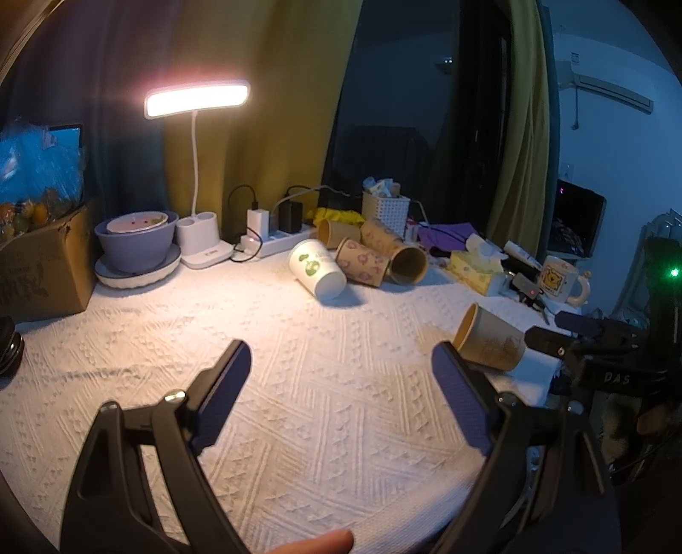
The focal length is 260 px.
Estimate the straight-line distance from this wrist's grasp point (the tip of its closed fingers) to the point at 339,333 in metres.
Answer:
0.19

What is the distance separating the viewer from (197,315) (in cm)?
30.3

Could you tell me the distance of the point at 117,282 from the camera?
11.59 inches

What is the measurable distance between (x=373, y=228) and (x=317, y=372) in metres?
0.38

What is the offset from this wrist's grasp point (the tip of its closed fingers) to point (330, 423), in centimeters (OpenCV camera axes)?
(-0.7, 9.3, 7.0)

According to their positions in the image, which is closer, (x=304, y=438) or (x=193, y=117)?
(x=304, y=438)

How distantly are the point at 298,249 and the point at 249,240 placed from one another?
0.16 metres

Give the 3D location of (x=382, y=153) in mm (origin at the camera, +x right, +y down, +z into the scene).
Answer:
(157, -452, 873)

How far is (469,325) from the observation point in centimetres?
28.9

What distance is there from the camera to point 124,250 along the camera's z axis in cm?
30.0

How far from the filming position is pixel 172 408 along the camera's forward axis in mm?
63

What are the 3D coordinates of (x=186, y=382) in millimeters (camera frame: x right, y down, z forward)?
(-149, 103, 207)

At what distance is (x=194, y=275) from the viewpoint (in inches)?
15.57

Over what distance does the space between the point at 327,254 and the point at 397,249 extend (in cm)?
12.6

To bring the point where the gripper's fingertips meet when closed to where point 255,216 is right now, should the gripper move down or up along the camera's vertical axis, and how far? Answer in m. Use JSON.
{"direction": "up", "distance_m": 0.154}

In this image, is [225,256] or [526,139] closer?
[225,256]

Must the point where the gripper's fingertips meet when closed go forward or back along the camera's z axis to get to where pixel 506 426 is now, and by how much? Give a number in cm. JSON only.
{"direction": "back", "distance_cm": 7.3}

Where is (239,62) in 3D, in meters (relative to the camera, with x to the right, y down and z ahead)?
(-0.183, -0.392, 0.330)

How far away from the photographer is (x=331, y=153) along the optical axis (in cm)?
63.2

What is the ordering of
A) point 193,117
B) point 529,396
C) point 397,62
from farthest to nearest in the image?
point 397,62
point 193,117
point 529,396

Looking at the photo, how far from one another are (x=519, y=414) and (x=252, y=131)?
22.40 inches

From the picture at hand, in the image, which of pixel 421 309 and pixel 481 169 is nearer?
pixel 421 309

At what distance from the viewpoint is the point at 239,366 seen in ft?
0.33

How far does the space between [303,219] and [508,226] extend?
0.97 meters

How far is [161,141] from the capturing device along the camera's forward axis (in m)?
0.34

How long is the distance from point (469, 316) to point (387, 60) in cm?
97.4

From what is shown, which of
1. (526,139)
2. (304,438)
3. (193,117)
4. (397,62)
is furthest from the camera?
(526,139)
